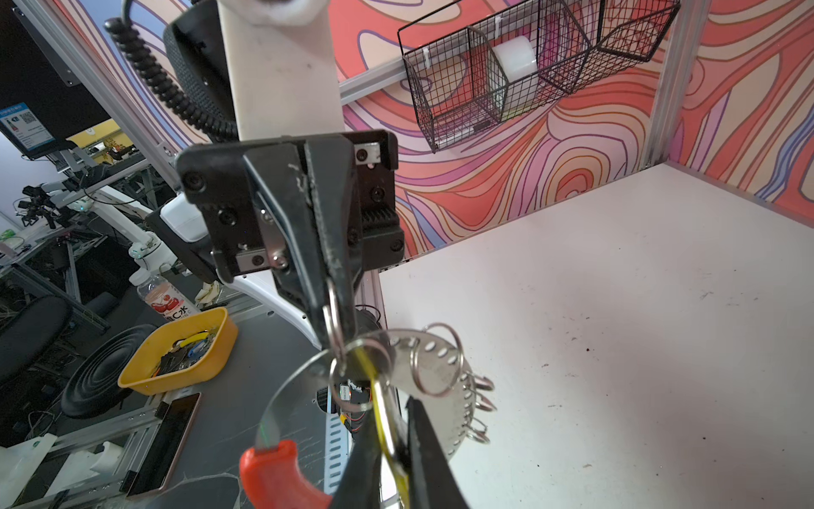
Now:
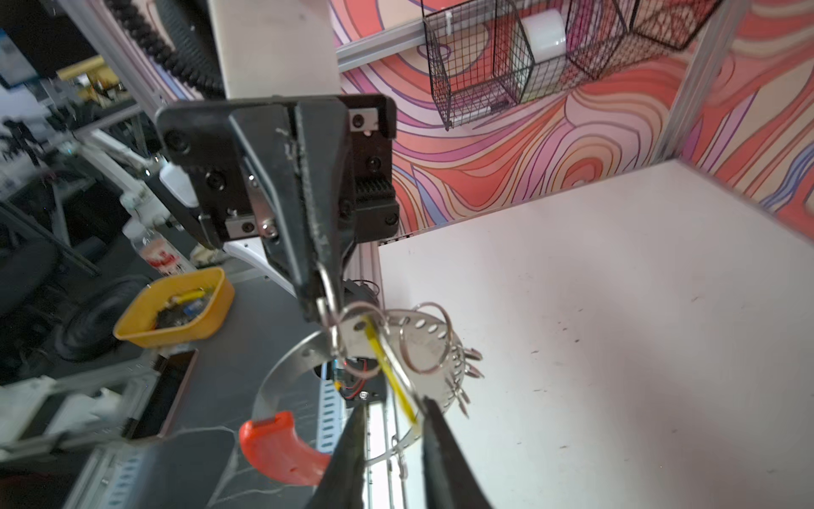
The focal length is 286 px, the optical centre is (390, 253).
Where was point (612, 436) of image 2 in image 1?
[639, 450]
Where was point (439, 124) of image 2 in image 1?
[428, 150]
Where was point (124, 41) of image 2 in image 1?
[131, 102]
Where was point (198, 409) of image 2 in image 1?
[200, 456]
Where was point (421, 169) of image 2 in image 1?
[415, 195]
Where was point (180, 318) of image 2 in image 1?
[184, 362]
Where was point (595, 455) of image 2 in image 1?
[622, 472]
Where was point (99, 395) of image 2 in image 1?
[101, 449]
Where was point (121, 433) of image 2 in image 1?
[121, 488]
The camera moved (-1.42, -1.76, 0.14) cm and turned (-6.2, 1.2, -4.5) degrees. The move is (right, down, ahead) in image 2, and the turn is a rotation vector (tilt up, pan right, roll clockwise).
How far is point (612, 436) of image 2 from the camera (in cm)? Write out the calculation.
Same point in image 1: (639, 450)
Lens distortion: small, but non-square pixels can throw off triangulation
Depth by eye ≈ 36.7 cm
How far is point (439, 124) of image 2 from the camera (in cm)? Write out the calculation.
Same point in image 1: (428, 150)
Lens distortion: small
Without the rotation = (428, 150) rotated by (6.2, -1.2, 4.5) degrees = (433, 117)
Shift in y = 117 − 124 = -7 px, too small to triangulate
Depth by eye ≈ 60.4 cm
